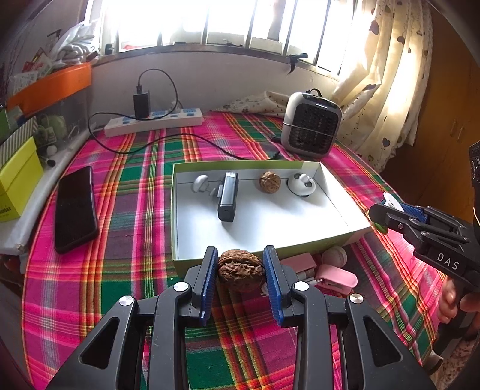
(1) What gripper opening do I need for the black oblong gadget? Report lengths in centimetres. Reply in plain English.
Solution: Measured across, the black oblong gadget comes to 2.2 centimetres.
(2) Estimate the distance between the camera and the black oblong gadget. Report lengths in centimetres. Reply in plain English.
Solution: In camera coordinates, the black oblong gadget has a depth of 21.4 centimetres.
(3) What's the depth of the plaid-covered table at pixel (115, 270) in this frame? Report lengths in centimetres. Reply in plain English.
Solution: The camera is separated from the plaid-covered table by 15.3 centimetres.
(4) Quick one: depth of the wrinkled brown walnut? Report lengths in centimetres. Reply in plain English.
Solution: From the viewpoint of this photo, the wrinkled brown walnut is 9.9 centimetres away.
